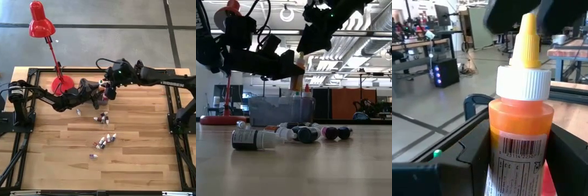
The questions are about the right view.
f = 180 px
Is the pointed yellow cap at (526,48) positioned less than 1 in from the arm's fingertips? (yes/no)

no

